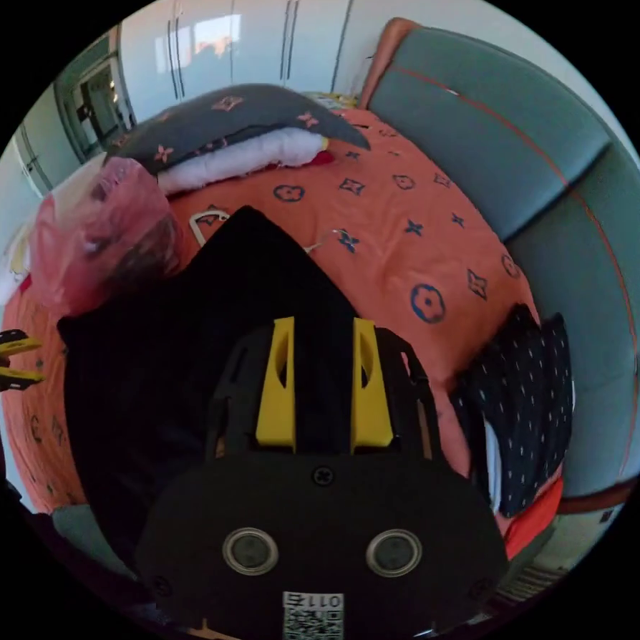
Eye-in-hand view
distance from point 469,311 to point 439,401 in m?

0.181 meters.

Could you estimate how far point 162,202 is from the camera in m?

0.213 meters.

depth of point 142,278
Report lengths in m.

0.237 meters.

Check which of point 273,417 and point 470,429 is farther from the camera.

Point 470,429.

